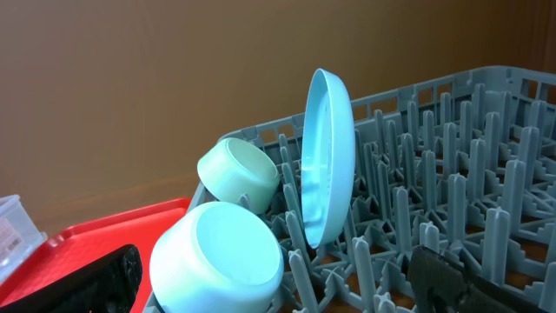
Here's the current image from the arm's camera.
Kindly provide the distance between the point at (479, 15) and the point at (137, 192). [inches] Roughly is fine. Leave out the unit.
31
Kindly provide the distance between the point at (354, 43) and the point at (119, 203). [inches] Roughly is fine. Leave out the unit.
24
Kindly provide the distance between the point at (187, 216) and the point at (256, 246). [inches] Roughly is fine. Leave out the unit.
3
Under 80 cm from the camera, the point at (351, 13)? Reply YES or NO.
YES
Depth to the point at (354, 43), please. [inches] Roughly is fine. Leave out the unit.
22
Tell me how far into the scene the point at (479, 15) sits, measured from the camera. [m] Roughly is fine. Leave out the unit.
0.53
